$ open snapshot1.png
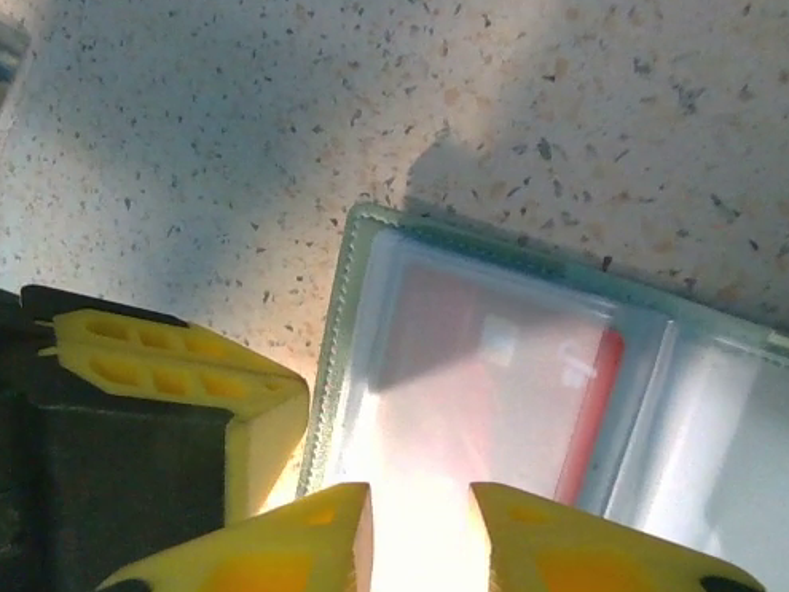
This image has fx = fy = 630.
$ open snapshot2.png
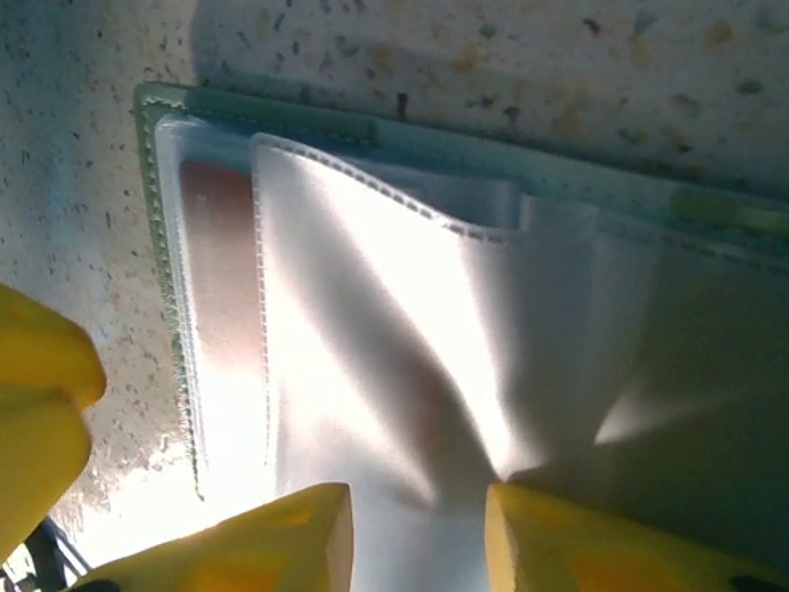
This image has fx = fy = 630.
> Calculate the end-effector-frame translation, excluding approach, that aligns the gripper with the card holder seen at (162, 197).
You'd go 5.5 cm left and 2.9 cm up.
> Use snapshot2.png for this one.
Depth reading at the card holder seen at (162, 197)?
Approximately 13.4 cm.
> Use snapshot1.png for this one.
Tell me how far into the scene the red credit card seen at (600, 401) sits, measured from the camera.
Close to 13.1 cm.
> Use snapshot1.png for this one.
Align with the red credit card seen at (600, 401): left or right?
Pretty sure it's right.
